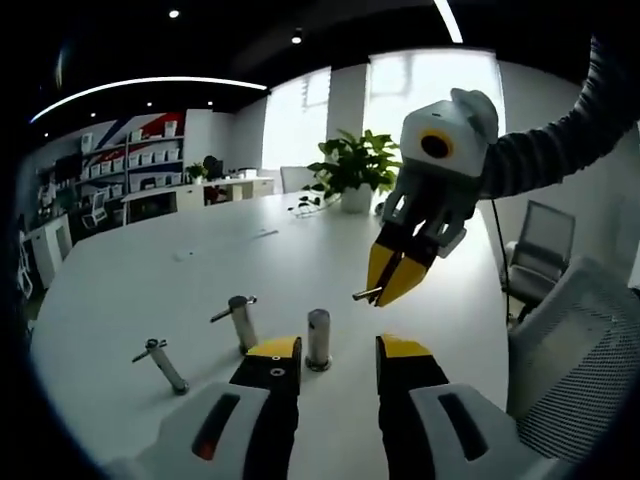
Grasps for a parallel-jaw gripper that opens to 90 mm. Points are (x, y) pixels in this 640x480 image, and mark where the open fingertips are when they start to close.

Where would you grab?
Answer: [[294, 337], [343, 342]]

